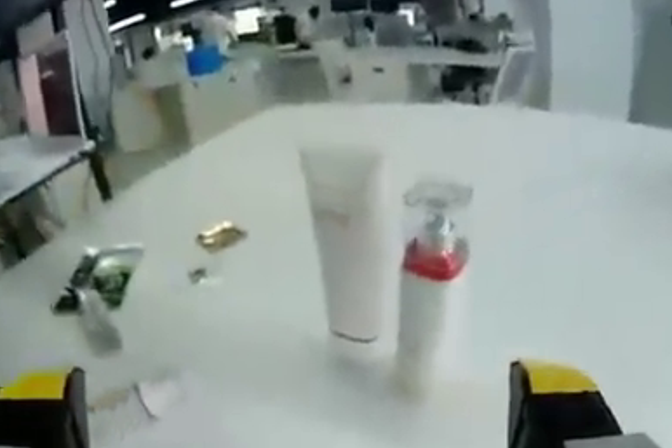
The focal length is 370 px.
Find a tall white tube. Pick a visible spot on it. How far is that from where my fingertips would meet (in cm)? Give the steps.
Where the fingertips would meet: pixel (327, 358), depth ≈ 12.8 cm
Tall white tube: pixel (343, 178), depth ≈ 23.4 cm
Forward = object depth - fingertip depth = 23.4 - 12.8 = 10.6 cm
Right of the fingertips ≈ 1.9 cm
Down from the fingertips ≈ -7.4 cm
Distance = √(forward² + right² + down²) = √(10.6² + 1.9² + (-7.4)²) = 13.1 cm
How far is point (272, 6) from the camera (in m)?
4.564
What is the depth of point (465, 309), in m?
0.338
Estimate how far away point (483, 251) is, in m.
0.414
